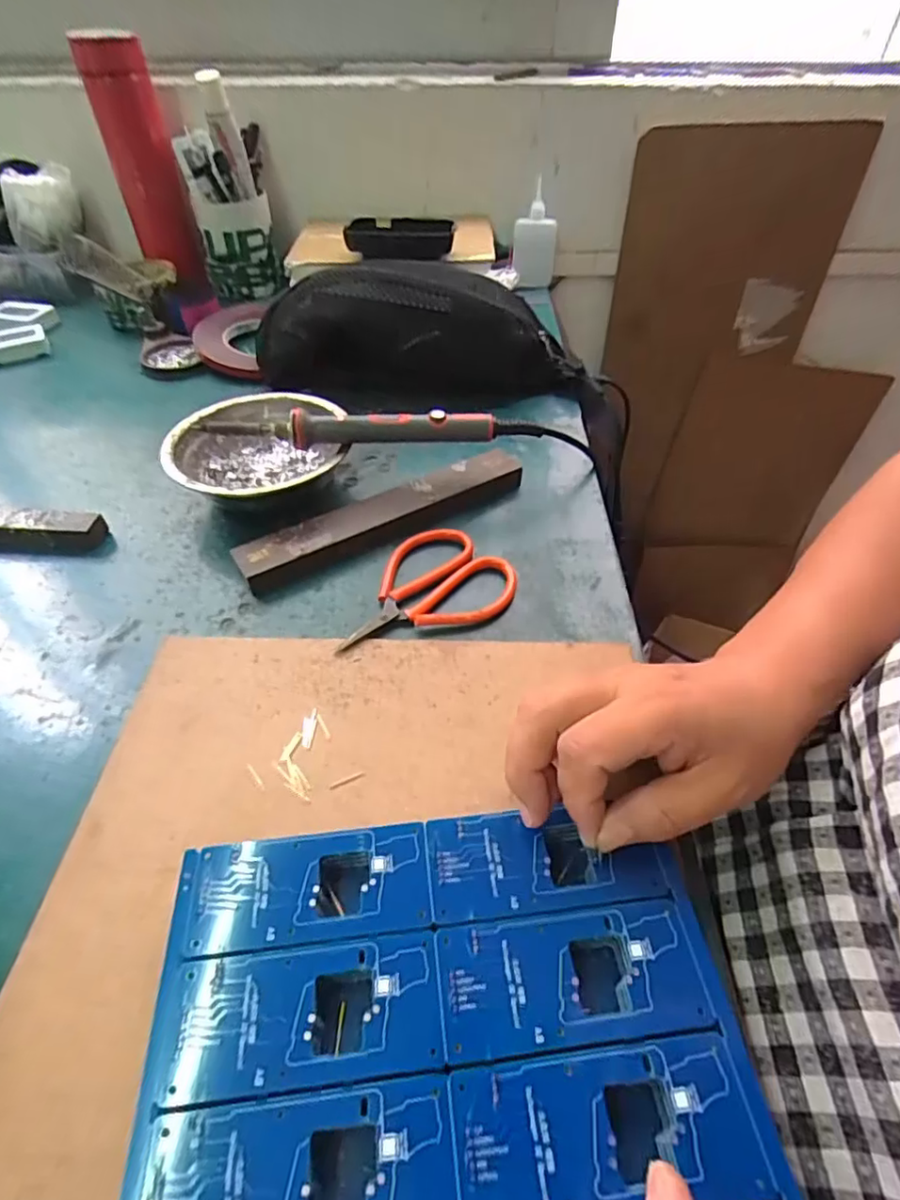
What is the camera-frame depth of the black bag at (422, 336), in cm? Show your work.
Opposite edges: (257, 356), (576, 358)
True size parallel to the image plane ≈ 28.3 cm
Apparent size = √((576 − 257)² + (358 − 356)²) = 319 px
Focal length ≈ 590 px
Distance = focal length × true size / apparent size = 590 × 28.3 / 319 = 52.3 cm
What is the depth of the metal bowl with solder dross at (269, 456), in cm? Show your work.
Opposite edges: (160, 444), (345, 415)
True size parallel to the image plane ≈ 13.7 cm
Apparent size = √((345 − 160)² + (444 − 415)²) = 187 px
Distance = focal length × true size / apparent size = 590 × 13.7 / 187 = 43.2 cm
